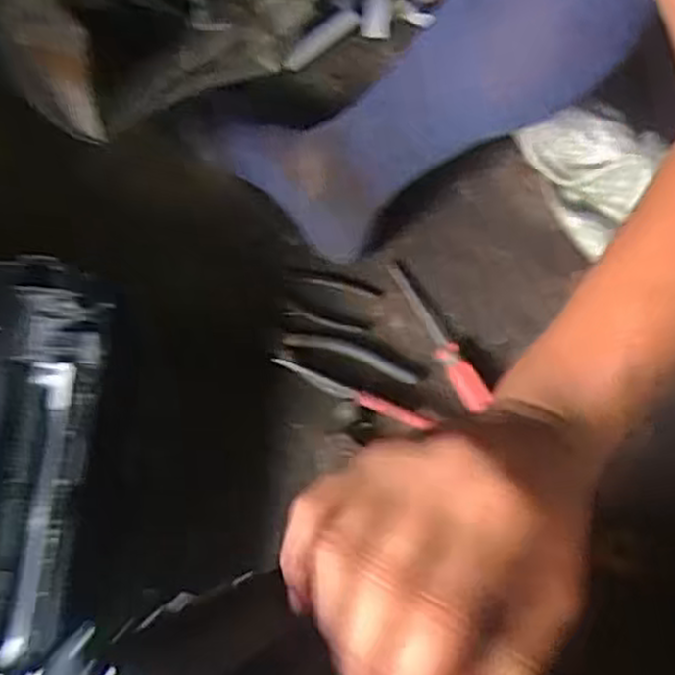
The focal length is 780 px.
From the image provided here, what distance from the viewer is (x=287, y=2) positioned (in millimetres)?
856

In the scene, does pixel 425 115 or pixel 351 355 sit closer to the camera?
pixel 425 115

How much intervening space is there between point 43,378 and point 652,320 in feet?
1.592

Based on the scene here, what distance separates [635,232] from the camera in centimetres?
32.9

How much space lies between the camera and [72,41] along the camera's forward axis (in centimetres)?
74.2

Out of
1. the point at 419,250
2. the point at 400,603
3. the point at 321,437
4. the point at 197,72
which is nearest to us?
the point at 400,603

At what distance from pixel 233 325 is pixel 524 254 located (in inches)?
11.50

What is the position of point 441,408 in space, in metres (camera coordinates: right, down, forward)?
(0.094, 0.064, 0.698)

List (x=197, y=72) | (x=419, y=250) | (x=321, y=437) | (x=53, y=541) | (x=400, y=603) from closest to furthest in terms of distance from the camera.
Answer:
(x=400, y=603)
(x=53, y=541)
(x=321, y=437)
(x=419, y=250)
(x=197, y=72)

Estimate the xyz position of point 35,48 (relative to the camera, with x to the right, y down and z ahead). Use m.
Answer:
(-0.279, -0.268, 0.742)

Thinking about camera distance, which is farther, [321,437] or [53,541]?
[321,437]

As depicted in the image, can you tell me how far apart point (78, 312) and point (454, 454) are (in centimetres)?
44.5

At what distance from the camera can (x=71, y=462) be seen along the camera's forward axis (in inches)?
22.58

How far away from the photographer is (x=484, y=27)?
52.3cm

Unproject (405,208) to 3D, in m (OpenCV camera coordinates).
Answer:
(0.069, -0.130, 0.791)

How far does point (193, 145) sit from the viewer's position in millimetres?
796

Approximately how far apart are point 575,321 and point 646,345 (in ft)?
0.103

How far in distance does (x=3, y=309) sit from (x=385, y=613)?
51.2 cm

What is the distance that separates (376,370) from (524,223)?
0.711 ft

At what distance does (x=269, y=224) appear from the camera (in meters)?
0.793

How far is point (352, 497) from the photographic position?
0.282 metres

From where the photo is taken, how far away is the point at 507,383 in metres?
0.339

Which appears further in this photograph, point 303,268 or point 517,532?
point 303,268
